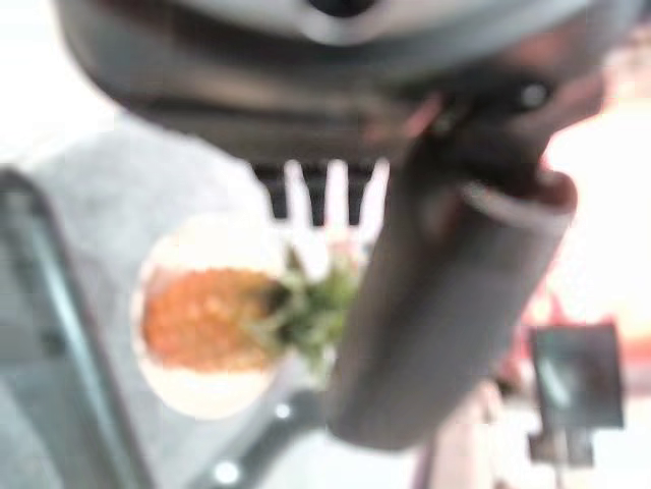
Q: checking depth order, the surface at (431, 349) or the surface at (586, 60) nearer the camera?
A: It looks like the surface at (586, 60) is nearer.
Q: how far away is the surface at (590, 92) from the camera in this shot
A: 4.3 centimetres.
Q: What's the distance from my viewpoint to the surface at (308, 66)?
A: Depth: 4.4 centimetres.
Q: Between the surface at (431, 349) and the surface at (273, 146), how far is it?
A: Best guess: 5.6 centimetres.
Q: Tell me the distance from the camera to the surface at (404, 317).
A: 6.9 centimetres from the camera.
